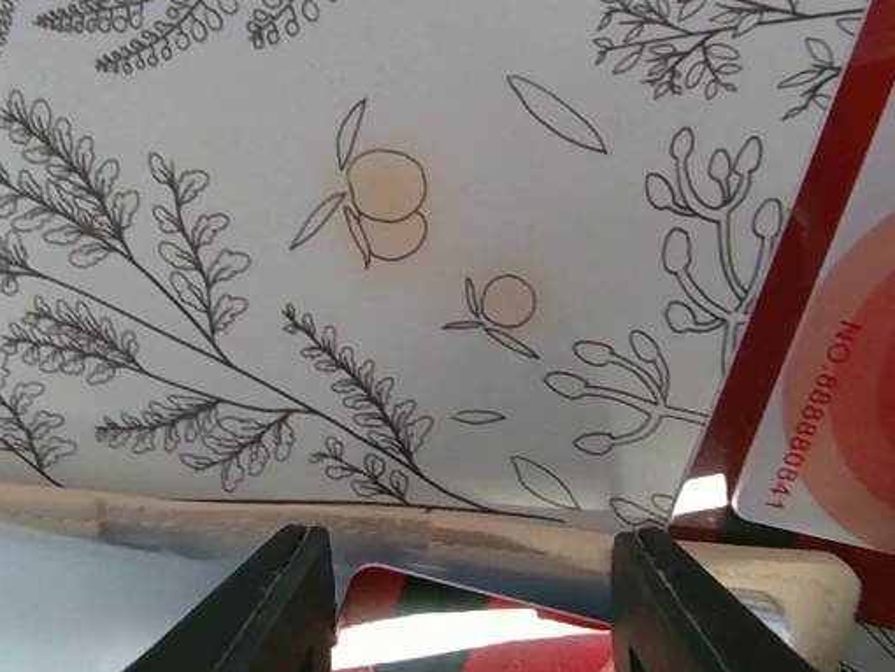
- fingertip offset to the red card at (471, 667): 0 centimetres to the left, 2 centimetres down and 0 centimetres forward.
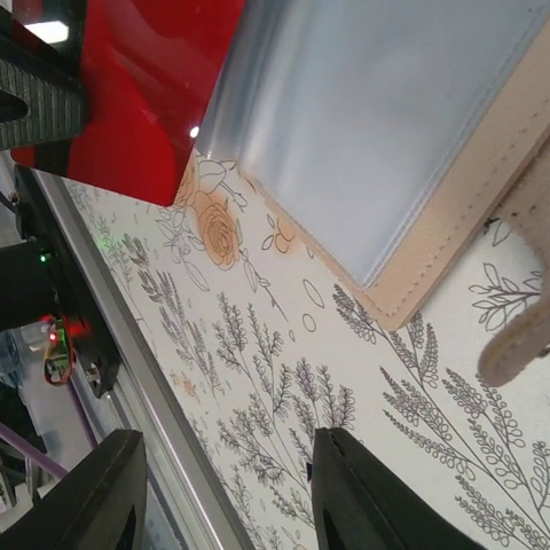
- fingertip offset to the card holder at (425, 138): 4 centimetres to the right, 5 centimetres up and 4 centimetres forward.
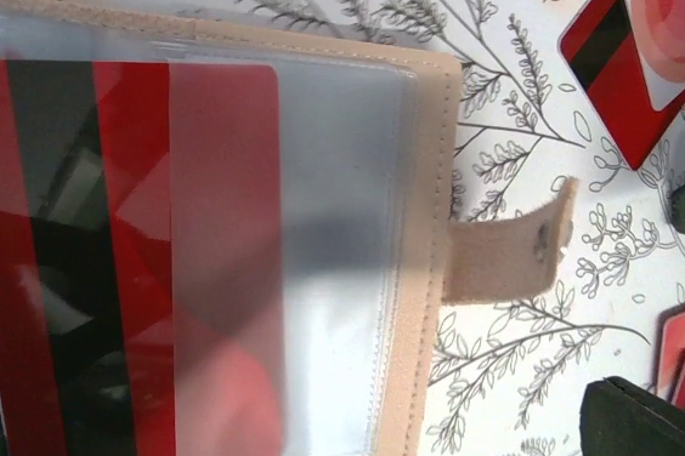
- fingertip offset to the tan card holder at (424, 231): 2 centimetres to the right, 2 centimetres up and 4 centimetres forward.
